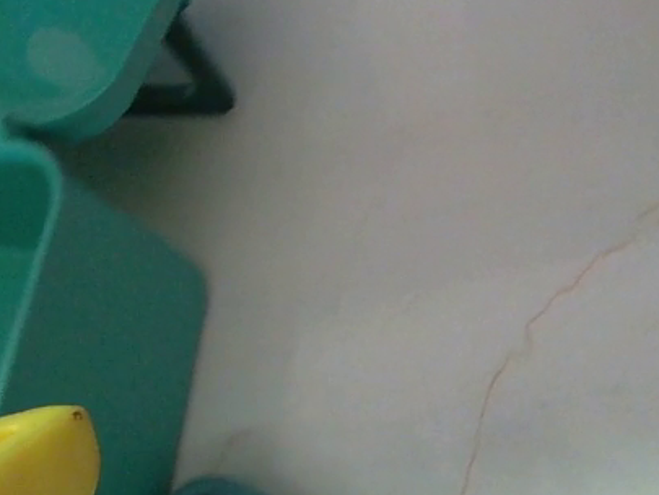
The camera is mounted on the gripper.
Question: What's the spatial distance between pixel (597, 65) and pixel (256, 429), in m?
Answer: 0.238 metres.

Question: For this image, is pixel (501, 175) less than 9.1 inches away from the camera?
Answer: No.

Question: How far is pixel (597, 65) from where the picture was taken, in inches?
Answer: 11.9 inches.

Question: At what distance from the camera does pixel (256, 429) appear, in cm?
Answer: 29.4 centimetres.

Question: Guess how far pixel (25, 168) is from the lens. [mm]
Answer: 221 millimetres.

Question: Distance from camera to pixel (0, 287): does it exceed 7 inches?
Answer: Yes.

